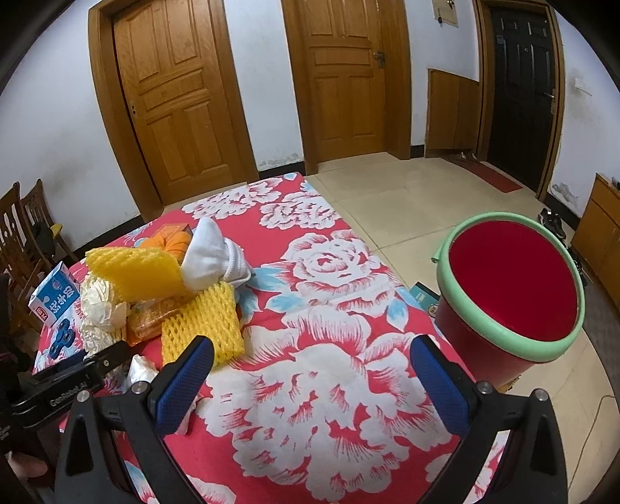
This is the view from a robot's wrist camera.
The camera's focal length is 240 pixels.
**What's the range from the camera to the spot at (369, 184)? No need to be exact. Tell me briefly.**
Close to 153 centimetres.

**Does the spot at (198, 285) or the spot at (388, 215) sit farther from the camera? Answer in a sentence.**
The spot at (388, 215) is further away.

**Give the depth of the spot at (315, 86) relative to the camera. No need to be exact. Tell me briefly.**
Approximately 143 centimetres.

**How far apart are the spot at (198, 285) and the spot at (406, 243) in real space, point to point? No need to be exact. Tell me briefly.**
About 106 centimetres.

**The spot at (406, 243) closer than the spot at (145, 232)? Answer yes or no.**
no

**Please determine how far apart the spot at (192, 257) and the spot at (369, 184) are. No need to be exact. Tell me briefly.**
Roughly 156 centimetres in a straight line.

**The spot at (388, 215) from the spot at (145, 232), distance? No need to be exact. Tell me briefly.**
About 118 centimetres.

